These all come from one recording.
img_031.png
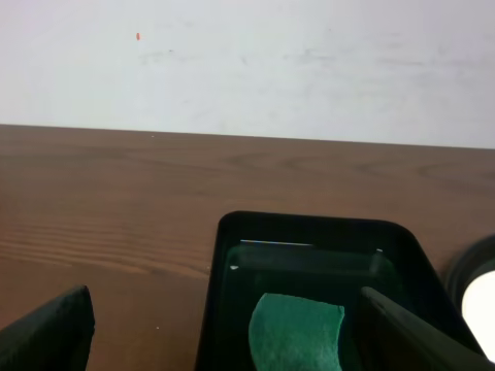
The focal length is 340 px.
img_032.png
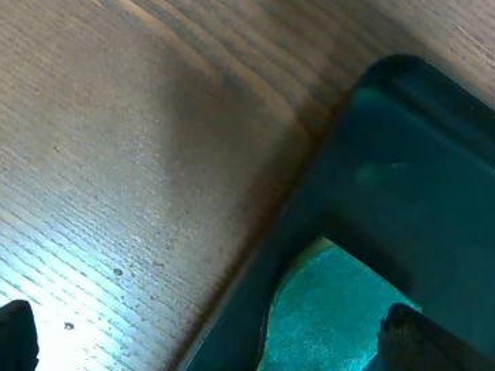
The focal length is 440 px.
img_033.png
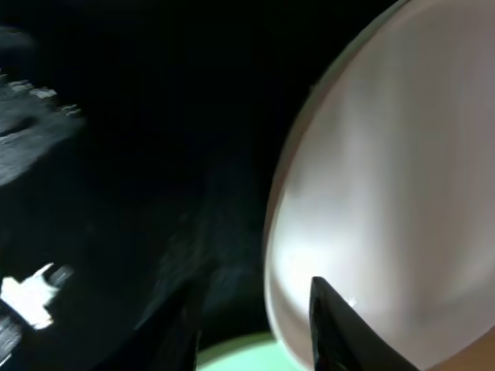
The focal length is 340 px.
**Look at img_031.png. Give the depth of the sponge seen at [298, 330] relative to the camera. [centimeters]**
Approx. 23.4 cm

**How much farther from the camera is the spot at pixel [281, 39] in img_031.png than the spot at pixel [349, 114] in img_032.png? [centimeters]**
25.7 cm

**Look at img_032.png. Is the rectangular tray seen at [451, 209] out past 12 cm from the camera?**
Yes

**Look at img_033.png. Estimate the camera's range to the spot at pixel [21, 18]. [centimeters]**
Approx. 8.8 cm

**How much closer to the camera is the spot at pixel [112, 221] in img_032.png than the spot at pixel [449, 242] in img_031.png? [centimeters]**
14.3 cm

